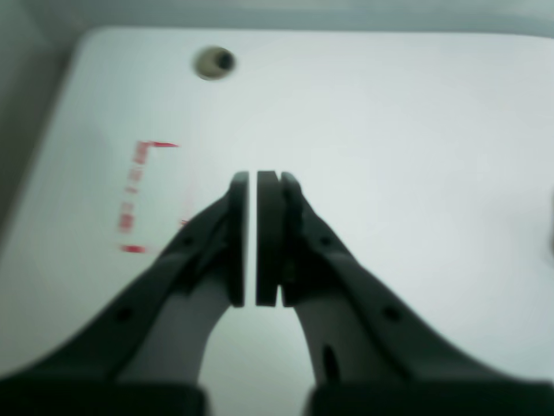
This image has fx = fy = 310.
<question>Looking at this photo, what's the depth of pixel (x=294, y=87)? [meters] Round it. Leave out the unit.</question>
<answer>0.46</answer>
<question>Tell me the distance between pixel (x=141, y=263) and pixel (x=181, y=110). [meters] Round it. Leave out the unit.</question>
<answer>0.22</answer>
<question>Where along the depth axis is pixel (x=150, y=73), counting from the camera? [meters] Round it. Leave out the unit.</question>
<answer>0.47</answer>
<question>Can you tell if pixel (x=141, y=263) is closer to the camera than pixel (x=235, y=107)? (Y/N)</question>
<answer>Y.</answer>
